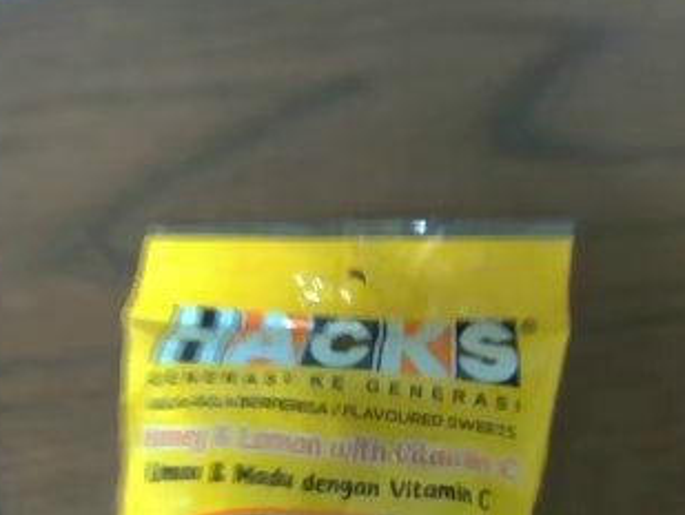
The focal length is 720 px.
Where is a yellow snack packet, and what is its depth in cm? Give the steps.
Pixel: (344, 351)
Edges: (126, 453), (537, 483)
Apparent span = sqrt((537 - 126)^2 + (483 - 453)^2) = 412 px
Real span ≈ 9.5 cm
Distance from the camera = focal length * real span / apparent span = 720 * 9.5 / 412 = 16.6 cm
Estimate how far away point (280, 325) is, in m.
0.176
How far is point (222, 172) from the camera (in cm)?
22.0
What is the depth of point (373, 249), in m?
0.184
